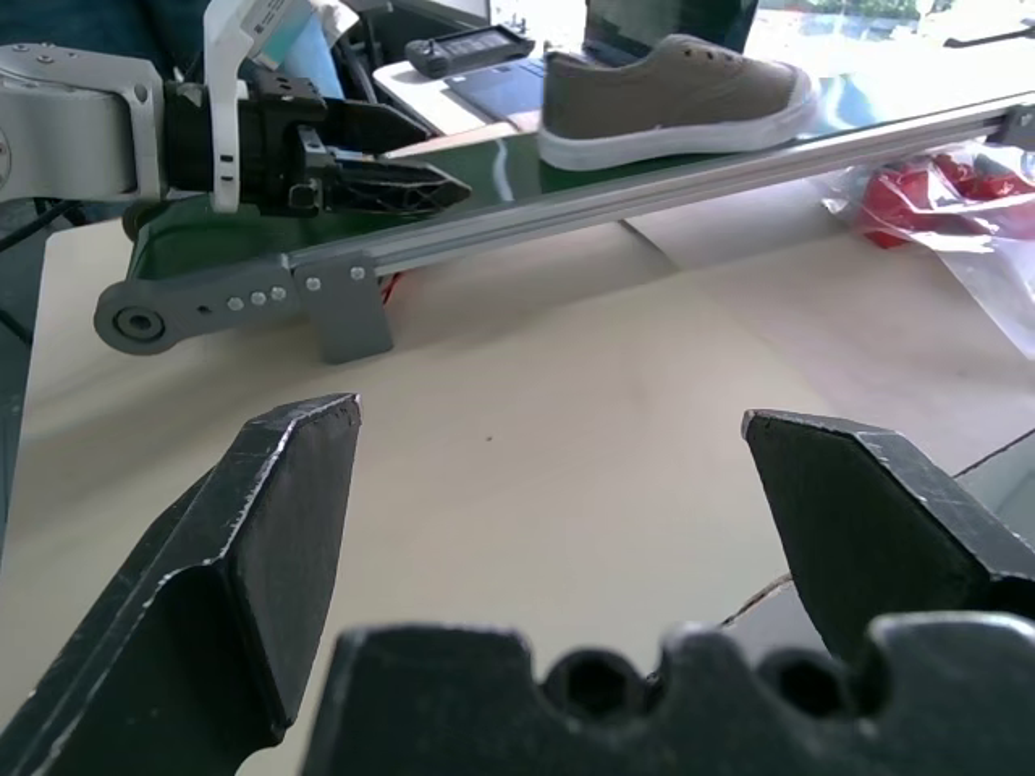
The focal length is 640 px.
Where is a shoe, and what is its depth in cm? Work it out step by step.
Location: (696, 97)
Endpoints: (544, 113), (814, 80)
Apparent size = sqrt((814 - 544)^2 + (113 - 80)^2) = 272 px
True size: about 15.5 cm
Depth = focal length * true size / apparent size = 640 * 15.5 / 272 = 36.5 cm
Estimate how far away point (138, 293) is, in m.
0.29
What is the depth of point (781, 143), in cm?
36.6
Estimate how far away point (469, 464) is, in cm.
29.0
